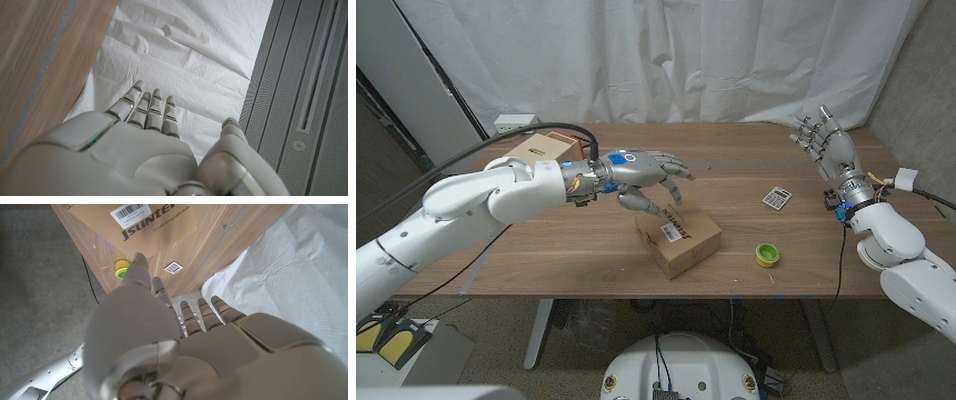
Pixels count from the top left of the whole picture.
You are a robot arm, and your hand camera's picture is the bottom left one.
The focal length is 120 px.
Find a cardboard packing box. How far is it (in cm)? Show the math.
Location: (158, 228)
Opposite edges: (92, 229), (195, 229)
Size in the image = 195 − 92 = 103 px
True size ≈ 18.0 cm
Distance from the camera = focal length × true size ÷ size in the image = 120 × 18.0 ÷ 103 = 21.0 cm
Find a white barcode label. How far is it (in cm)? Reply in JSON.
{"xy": [130, 212], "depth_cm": 16.5}
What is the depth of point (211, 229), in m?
0.402
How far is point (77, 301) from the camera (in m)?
0.784
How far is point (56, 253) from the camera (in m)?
0.819
